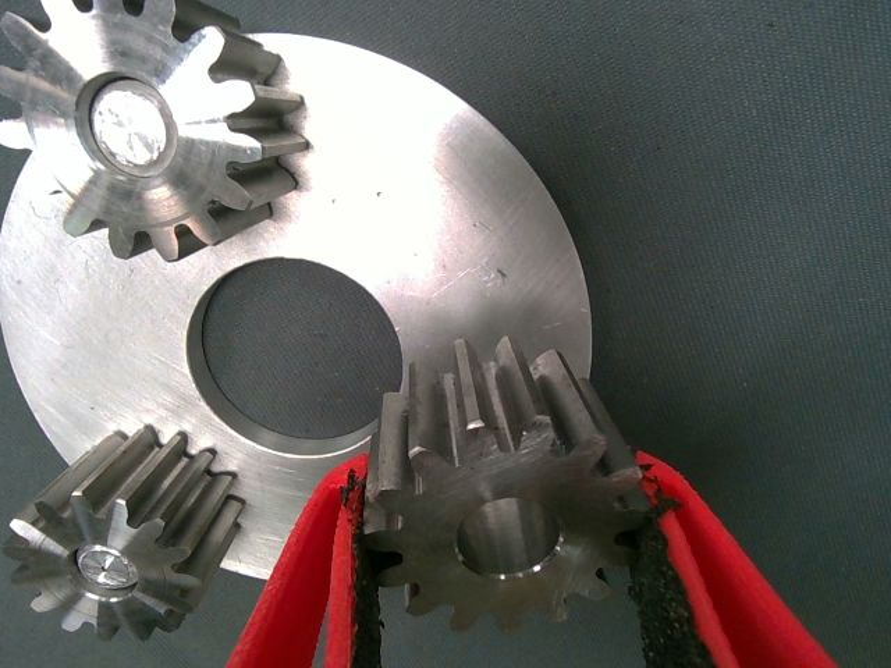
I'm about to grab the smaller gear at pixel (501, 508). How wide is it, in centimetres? 3.8 cm.
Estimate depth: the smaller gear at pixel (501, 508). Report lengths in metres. 0.083 m.
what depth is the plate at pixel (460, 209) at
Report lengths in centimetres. 11.7 cm.
